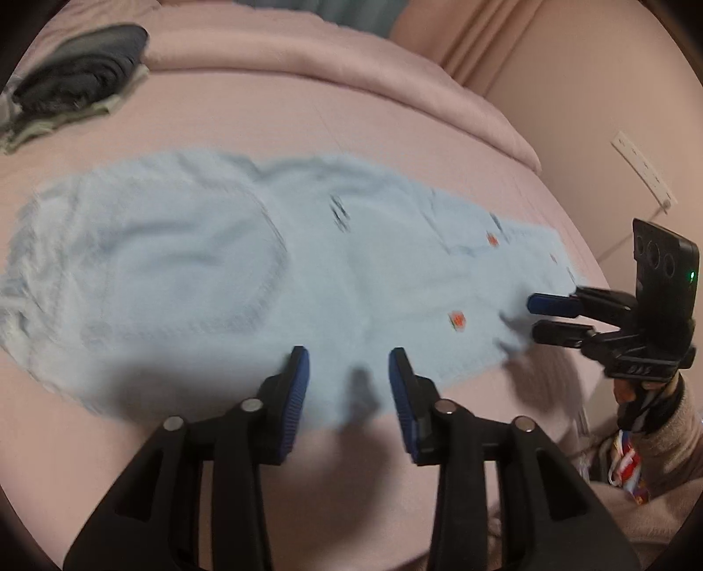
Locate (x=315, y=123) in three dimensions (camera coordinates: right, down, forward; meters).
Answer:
(-0.049, -0.207, 0.301)

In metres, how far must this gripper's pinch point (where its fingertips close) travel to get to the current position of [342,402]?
0.026

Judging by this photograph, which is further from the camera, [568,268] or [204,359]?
[568,268]

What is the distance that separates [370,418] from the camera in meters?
0.130

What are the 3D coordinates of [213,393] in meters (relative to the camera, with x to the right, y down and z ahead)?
(-0.065, 0.050, 0.106)

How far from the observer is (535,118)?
97.0cm

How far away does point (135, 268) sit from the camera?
0.384ft

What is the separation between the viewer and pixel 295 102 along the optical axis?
0.324 metres

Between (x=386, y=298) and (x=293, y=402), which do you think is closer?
(x=293, y=402)

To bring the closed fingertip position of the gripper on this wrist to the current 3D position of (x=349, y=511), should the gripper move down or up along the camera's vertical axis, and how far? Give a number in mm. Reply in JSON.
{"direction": "down", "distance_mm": 75}

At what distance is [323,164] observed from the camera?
21.3 centimetres

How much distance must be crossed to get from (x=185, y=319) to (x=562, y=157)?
1469 millimetres

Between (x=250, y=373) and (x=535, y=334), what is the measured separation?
0.621ft

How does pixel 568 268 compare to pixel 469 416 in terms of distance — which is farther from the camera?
pixel 568 268

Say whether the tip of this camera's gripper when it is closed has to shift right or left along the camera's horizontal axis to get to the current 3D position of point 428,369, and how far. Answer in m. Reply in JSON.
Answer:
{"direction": "right", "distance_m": 0.047}

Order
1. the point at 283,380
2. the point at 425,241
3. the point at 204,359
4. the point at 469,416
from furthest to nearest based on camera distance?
the point at 425,241 → the point at 204,359 → the point at 283,380 → the point at 469,416

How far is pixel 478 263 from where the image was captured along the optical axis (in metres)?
0.238

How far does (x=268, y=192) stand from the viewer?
0.607ft

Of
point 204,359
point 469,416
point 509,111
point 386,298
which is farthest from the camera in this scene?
point 509,111

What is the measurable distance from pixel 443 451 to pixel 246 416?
5.9cm

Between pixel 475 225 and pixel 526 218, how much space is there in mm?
243

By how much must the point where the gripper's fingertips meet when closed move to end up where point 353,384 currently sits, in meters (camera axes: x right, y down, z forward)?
(0.001, 0.018, 0.007)

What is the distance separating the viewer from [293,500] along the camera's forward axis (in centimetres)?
9.3

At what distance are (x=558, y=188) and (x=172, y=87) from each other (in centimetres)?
143.2

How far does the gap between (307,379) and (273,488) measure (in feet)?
0.186

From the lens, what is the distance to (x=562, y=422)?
179mm

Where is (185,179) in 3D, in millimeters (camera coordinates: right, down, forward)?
(-125, -79, 162)
